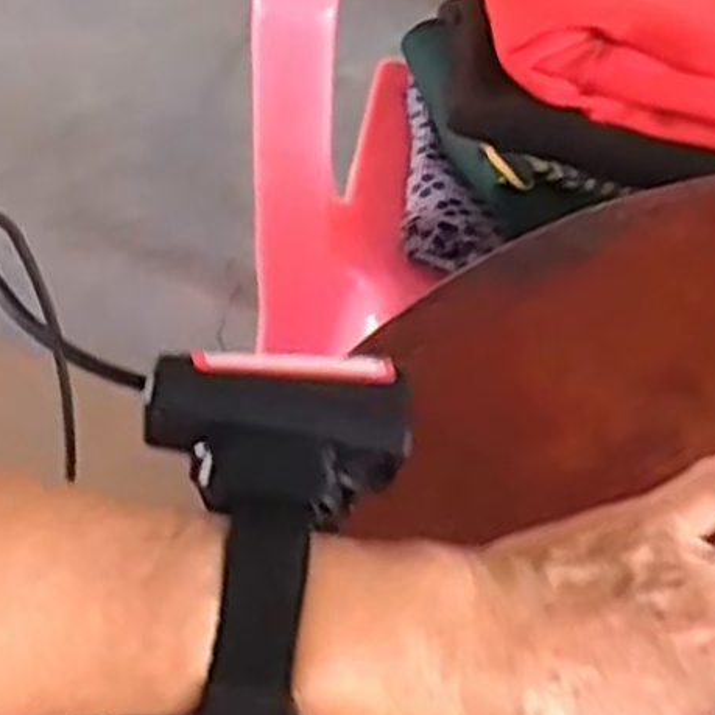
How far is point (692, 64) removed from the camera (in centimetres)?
71.0

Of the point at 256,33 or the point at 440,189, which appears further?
the point at 440,189

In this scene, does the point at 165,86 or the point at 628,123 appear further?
the point at 165,86

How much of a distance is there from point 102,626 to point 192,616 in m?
0.021

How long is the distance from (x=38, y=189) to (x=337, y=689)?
1.082 meters

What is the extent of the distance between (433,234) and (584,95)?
0.125 meters

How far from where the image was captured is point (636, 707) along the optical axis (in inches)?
11.80

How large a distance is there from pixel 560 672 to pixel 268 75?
44.3cm

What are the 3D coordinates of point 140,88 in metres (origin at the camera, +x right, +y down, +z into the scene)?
(-0.288, -0.358, 1.527)

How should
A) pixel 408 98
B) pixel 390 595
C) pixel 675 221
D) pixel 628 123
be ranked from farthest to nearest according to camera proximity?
pixel 408 98 → pixel 628 123 → pixel 675 221 → pixel 390 595

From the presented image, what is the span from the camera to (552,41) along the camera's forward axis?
0.697m

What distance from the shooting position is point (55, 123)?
143.4 cm

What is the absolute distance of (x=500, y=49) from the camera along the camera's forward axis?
697 millimetres

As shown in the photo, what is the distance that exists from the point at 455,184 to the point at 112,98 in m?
0.896

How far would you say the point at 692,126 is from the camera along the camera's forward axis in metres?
0.707

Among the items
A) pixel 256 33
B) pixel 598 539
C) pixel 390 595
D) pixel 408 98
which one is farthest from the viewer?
pixel 408 98

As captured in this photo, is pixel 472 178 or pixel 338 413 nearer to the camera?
pixel 338 413

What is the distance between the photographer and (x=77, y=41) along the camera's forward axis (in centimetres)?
151.6

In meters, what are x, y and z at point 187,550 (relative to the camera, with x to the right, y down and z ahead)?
(-0.042, 0.048, 0.290)

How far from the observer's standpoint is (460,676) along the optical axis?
0.292 metres

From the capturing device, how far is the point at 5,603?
0.893 feet

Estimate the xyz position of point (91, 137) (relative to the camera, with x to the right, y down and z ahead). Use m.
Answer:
(-0.298, -0.246, 1.288)

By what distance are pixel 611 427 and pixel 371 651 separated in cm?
21.8
